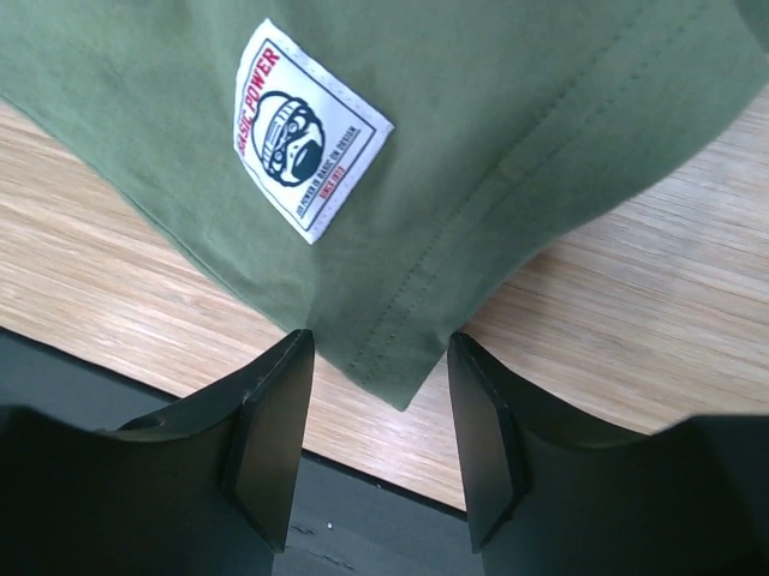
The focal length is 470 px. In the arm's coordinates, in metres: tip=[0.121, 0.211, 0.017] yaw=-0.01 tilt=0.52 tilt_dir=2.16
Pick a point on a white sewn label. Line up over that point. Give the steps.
White sewn label: at (308, 137)
Where the gripper would land: (380, 340)
Offset right in the image ≈ -0.017 m
Offset up in the image ≈ 0.064 m
Image right, in the arm's axes = (cos(yaw), sin(yaw)) = (cos(-0.01), sin(-0.01)) = (1.000, -0.010)
Image up, in the arm's axes = (-sin(yaw), cos(yaw)) = (0.010, 1.000)
Move = offset right * image right + offset up * image up = -0.017 * (1.000, -0.010) + 0.064 * (0.010, 1.000) = (-0.016, 0.064) m
Target = tip + move = (0.121, 0.211) + (-0.016, 0.064) = (0.105, 0.275) m
Distance to move = sqrt((-0.016)^2 + 0.064^2) = 0.066 m
Already lined up (within 0.02 m)? 0.066 >= 0.02, so no
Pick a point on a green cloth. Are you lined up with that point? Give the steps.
Green cloth: at (537, 113)
Where the gripper would land: (380, 340)
Offset right in the image ≈ 0.039 m
Offset up in the image ≈ 0.071 m
Image right, in the arm's axes = (cos(yaw), sin(yaw)) = (cos(-0.01), sin(-0.01)) = (1.000, -0.010)
Image up, in the arm's axes = (-sin(yaw), cos(yaw)) = (0.010, 1.000)
Move = offset right * image right + offset up * image up = 0.039 * (1.000, -0.010) + 0.071 * (0.010, 1.000) = (0.040, 0.071) m
Target = tip + move = (0.121, 0.211) + (0.040, 0.071) = (0.161, 0.282) m
Distance to move = sqrt(0.040^2 + 0.071^2) = 0.081 m
Lined up (within 0.02 m)? 0.081 >= 0.02, so no
